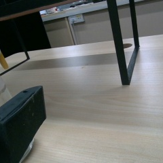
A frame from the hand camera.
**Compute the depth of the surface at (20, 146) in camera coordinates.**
~0.071m

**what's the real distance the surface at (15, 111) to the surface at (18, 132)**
~0.010m

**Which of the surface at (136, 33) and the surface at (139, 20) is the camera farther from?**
the surface at (139, 20)

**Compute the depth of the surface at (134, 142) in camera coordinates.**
~0.172m

